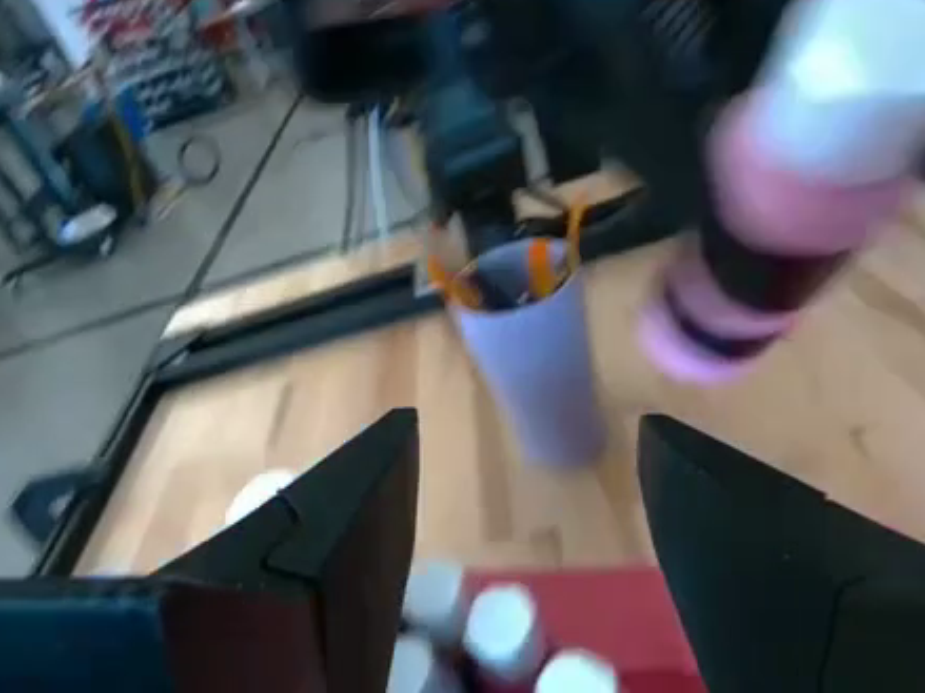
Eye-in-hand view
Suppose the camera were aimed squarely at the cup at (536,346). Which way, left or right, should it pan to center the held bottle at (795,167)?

right

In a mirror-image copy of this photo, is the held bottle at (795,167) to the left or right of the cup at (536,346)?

left

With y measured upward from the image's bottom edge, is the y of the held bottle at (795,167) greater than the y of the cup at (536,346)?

yes

